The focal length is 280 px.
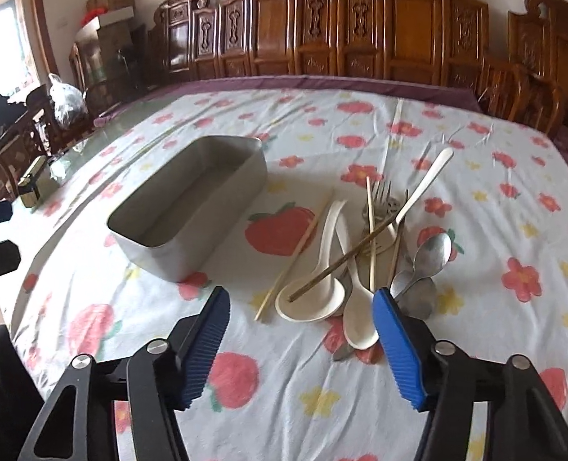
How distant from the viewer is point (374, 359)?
7.48 inches

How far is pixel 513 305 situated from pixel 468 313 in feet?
0.18

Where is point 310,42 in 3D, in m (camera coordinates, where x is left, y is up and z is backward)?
(-0.117, 0.911, -1.113)

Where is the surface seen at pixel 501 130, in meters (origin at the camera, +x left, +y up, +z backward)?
(-0.461, 0.213, -0.429)

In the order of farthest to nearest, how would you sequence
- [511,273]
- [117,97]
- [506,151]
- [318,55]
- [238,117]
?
[117,97], [318,55], [238,117], [506,151], [511,273]

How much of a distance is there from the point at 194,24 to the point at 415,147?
166.2cm

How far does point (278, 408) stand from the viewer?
0.17 metres

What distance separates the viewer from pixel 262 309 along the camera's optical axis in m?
0.23

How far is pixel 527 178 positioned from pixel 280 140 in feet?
1.40

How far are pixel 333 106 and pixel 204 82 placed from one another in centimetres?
115.6

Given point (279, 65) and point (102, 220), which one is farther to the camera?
point (279, 65)

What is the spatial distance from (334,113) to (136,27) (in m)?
2.04

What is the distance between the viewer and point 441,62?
0.89 metres

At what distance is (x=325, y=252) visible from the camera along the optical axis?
0.27 metres

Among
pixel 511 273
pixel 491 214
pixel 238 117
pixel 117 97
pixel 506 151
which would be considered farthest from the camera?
pixel 117 97

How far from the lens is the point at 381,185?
337mm

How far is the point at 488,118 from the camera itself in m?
0.47

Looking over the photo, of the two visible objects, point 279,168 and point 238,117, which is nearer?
point 279,168

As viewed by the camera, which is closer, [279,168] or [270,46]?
[279,168]

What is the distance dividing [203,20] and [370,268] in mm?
1754

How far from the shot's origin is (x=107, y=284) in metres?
0.28

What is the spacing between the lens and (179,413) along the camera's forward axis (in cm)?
17.4

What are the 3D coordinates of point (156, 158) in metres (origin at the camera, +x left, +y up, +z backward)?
(0.253, 0.140, -0.492)
